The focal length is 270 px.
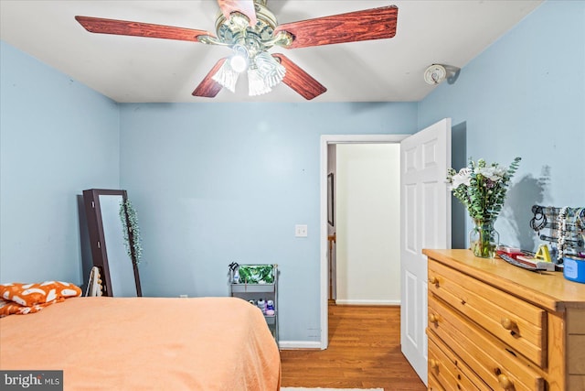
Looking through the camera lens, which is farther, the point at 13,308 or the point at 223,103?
the point at 223,103

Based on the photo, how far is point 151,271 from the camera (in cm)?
269

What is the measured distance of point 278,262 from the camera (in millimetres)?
2676

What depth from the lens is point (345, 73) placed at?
206cm

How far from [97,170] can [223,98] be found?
131 cm

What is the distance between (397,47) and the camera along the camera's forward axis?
1693 mm

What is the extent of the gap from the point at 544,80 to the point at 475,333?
1196mm

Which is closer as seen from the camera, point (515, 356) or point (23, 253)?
point (515, 356)

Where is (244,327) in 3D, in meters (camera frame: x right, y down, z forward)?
(-0.24, 0.66, 1.36)

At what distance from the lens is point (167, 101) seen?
2646 millimetres

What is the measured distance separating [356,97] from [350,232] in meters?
1.88

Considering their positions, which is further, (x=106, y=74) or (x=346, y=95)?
(x=346, y=95)

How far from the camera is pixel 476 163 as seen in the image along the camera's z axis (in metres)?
1.78

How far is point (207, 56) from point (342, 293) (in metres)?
3.25

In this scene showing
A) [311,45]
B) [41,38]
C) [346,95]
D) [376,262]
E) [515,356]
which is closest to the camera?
[515,356]

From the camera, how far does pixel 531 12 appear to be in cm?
134

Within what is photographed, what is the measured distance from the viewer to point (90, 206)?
2133 millimetres

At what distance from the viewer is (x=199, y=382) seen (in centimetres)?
90

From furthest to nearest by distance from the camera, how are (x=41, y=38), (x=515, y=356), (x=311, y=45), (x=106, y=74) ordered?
(x=106, y=74)
(x=41, y=38)
(x=311, y=45)
(x=515, y=356)

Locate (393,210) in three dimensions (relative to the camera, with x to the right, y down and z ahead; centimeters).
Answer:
(139, 20, 371)

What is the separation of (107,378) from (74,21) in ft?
5.70

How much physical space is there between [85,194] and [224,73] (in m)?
1.69

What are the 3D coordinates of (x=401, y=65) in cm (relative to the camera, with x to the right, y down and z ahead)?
(78, -93, 193)
